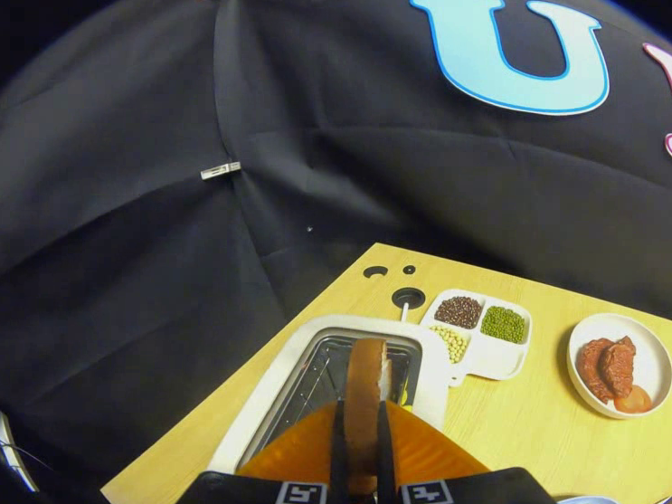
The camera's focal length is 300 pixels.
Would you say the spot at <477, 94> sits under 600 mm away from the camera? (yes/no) yes
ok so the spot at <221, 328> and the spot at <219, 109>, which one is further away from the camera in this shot spot at <221, 328>
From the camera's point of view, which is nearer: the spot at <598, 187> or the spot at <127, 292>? spot at <598, 187>
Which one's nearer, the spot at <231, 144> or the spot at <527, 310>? spot at <527, 310>
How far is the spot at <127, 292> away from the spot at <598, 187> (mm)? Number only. 903
